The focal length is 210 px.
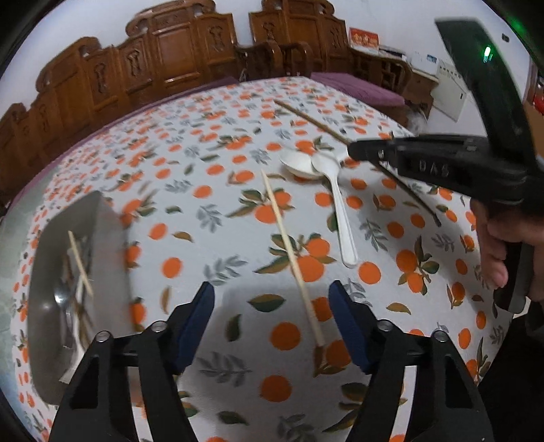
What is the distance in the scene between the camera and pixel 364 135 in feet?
0.995

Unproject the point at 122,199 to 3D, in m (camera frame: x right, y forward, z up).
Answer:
(-0.202, 0.229, 0.043)

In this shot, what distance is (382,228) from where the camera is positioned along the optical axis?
0.621 feet

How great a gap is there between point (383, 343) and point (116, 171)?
398 mm

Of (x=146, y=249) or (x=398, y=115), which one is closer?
(x=146, y=249)

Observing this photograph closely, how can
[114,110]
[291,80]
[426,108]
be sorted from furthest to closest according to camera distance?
1. [426,108]
2. [114,110]
3. [291,80]

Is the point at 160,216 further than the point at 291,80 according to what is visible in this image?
No

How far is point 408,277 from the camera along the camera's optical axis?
0.157 m

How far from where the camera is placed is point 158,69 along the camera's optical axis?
0.761 metres

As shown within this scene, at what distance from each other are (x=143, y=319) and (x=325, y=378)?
0.151m

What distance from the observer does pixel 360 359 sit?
6.4 centimetres

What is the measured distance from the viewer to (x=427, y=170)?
0.081 meters

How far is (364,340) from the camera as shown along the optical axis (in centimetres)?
6.7

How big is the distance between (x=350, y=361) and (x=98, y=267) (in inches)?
7.91

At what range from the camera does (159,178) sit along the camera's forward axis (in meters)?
0.247

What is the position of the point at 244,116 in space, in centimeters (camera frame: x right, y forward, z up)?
(-5.0, 34.8, 21.6)

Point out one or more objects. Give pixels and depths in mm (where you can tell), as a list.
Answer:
- metal tray [105,238]: 143 mm
- pale wooden chopstick [292,258]: 172 mm
- spoons [340,203]: 203 mm
- dark chopstick [306,117]

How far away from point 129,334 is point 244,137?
292 millimetres
